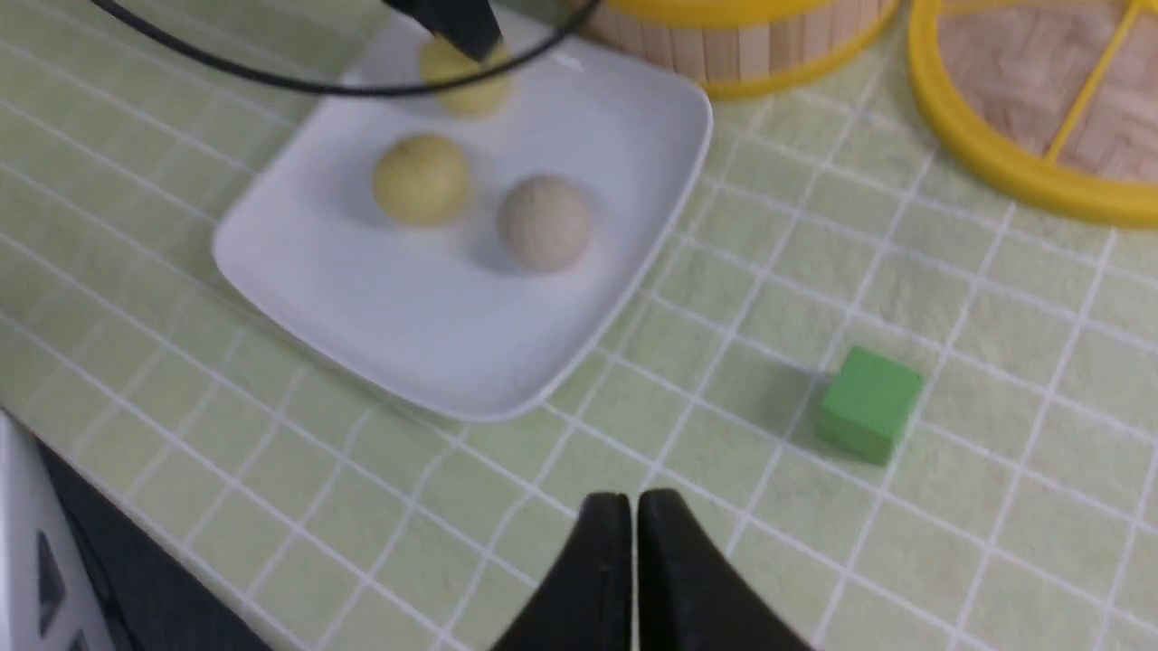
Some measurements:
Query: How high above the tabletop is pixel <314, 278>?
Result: Approx. 0.0 in.
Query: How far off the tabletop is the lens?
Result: Approx. 15.0 in.
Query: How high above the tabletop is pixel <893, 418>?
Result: Approx. 1.3 in.
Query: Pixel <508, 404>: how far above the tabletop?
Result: Approx. 0.7 in.
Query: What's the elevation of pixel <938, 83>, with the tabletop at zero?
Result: Approx. 0.6 in.
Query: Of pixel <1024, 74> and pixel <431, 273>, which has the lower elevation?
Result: Pixel <431, 273>.
